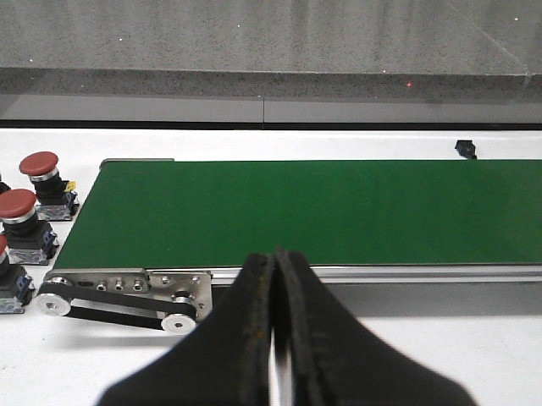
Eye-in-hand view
Ranking pixel column 64, row 65 and pixel column 325, row 282 by depth, the farther comes out as pixel column 64, row 65.
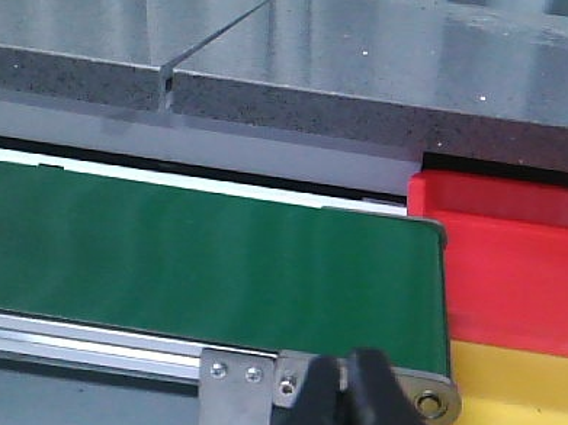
Ranking pixel column 69, row 58 and pixel column 555, row 408 by depth, the farther comes out as pixel column 69, row 58.
